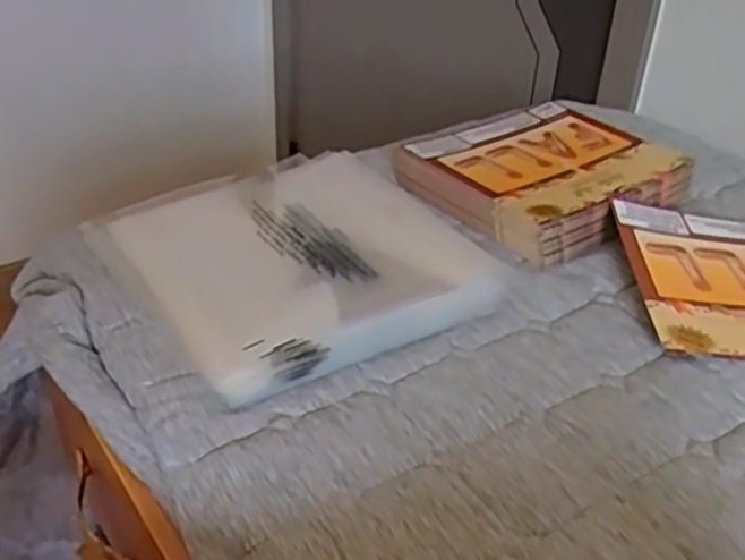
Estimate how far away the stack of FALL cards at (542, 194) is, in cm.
68.9
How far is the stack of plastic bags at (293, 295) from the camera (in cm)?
58.0
